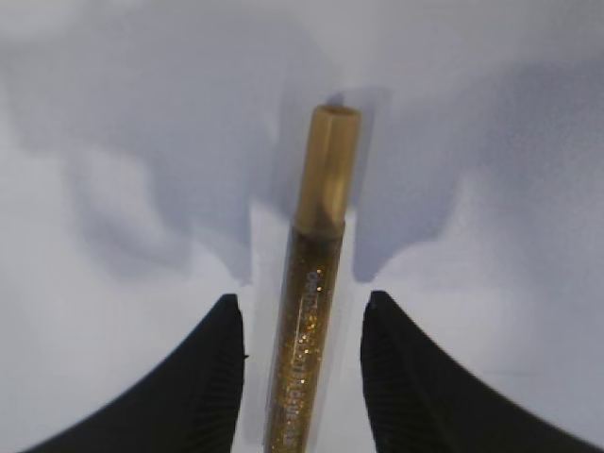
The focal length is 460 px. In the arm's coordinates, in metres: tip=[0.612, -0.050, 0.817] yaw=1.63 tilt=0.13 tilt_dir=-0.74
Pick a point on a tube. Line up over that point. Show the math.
Tube: at (311, 284)
Spot straight below the gripper: (301, 292)
Error right in the image ≈ 0.002 m
Error up in the image ≈ 0.003 m
Image right, in the arm's axes = (cos(yaw), sin(yaw)) = (cos(1.63), sin(1.63)) = (-0.059, 0.998)
Image up, in the arm's axes = (-sin(yaw), cos(yaw)) = (-0.998, -0.059)
Move = error right × image right + error up × image up = 0.002 × (-0.059, 0.998) + 0.003 × (-0.998, -0.059) = (-0.003, 0.002) m
Target = tip + move = (0.612, -0.050) + (-0.003, 0.002) = (0.609, -0.048) m
Length of the move = √((-0.003)² + 0.002²) = 0.004 m
Lined up to begin with (within 0.02 m)? 0.004 < 0.02, so yes
